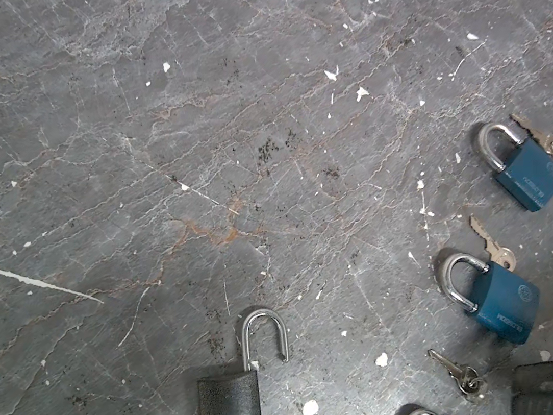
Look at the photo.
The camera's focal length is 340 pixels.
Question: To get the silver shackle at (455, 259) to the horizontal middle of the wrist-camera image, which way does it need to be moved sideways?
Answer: left

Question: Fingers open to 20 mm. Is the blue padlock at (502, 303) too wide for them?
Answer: yes

